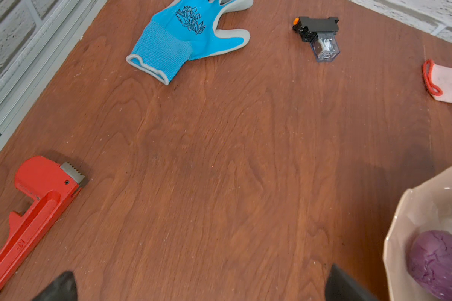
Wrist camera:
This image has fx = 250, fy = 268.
Input: to get to the blue glove, which way does the gripper go and how far on each axis
Roughly is fine.
Output: 37 millimeters left, 40 millimeters up and 310 millimeters forward to get there.
